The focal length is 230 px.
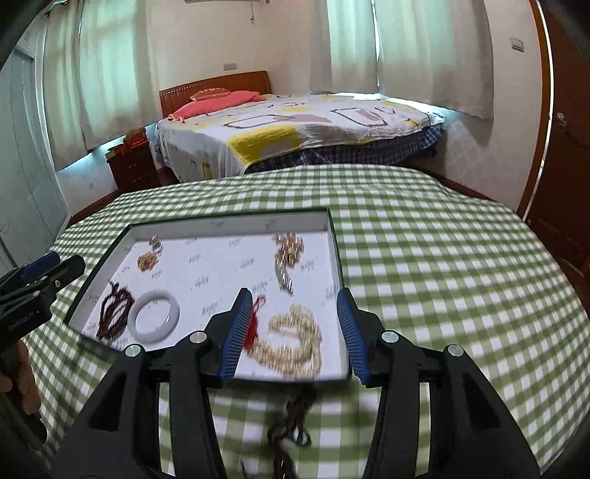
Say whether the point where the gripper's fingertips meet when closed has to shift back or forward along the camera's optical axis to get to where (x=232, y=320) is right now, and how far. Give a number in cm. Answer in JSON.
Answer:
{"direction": "back", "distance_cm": 4.6}

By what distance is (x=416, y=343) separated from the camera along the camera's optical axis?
0.558ft

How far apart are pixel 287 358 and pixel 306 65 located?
101.30 inches

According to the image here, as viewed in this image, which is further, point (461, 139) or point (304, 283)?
point (461, 139)

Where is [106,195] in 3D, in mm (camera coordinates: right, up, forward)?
(-2095, 471, 1848)

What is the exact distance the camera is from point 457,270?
229mm

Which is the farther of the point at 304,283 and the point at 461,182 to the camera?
the point at 461,182

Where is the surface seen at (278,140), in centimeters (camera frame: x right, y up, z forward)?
(-4.8, 28.1, 61.5)

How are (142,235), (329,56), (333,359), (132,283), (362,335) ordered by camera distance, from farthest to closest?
1. (329,56)
2. (142,235)
3. (132,283)
4. (333,359)
5. (362,335)

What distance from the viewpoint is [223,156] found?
577 millimetres

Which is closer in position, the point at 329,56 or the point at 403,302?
the point at 403,302

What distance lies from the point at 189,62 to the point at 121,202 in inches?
92.93

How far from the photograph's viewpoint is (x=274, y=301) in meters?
0.224

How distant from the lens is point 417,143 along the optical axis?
3.581 feet

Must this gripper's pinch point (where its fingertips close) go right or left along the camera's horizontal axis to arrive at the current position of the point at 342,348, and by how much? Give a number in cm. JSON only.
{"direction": "right", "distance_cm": 3.8}

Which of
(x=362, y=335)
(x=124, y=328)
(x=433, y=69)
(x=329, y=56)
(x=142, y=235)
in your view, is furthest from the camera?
(x=329, y=56)

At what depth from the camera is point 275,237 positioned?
12.01 inches

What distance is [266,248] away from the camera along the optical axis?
0.947 ft

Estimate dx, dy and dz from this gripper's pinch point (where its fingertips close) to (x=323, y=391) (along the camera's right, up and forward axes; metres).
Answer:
(0.021, -0.085, 0.020)

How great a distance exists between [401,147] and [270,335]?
1.125 m

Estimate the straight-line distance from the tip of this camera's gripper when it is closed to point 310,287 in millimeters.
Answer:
107

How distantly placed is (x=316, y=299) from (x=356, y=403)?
111 millimetres

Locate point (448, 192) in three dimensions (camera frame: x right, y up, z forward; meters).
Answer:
(0.350, 0.103, 0.426)

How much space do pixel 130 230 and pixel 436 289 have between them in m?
0.457

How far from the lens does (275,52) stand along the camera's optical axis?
2083mm

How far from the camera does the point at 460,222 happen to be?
0.992 ft

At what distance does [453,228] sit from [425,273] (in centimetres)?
12.4
